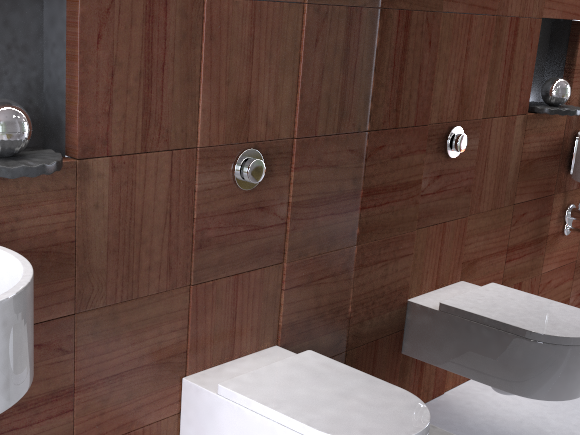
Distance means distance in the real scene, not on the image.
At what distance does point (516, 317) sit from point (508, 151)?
1.32 ft

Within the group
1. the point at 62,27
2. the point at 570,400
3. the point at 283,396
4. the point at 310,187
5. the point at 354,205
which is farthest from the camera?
the point at 354,205

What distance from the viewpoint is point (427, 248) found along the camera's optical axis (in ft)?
7.58

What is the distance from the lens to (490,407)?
7.37 ft

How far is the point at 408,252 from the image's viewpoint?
2351mm

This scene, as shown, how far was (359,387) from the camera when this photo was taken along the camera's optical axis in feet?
6.64

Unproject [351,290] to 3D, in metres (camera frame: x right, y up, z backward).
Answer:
(0.17, -0.21, -2.49)

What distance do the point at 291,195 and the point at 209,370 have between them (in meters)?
0.47

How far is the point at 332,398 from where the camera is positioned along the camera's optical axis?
77.0 inches

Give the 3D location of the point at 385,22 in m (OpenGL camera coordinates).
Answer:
(0.24, 0.50, -2.31)

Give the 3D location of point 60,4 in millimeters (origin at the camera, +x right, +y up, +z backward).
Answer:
(-433, 402, -1677)

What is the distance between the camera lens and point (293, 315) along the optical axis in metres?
2.31

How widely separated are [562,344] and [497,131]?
0.53m

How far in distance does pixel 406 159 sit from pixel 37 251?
103cm

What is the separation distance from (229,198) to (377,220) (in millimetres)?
522

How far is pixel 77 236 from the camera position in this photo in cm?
175

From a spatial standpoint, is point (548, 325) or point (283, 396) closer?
point (283, 396)

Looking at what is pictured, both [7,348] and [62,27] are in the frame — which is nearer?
[7,348]

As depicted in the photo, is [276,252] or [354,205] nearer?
[276,252]

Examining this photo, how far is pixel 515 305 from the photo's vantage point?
2.16m

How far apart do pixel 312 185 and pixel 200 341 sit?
49 centimetres

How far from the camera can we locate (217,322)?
6.91ft

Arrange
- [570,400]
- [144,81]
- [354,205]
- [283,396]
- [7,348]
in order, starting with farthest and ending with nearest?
[354,205] > [570,400] > [283,396] > [144,81] > [7,348]
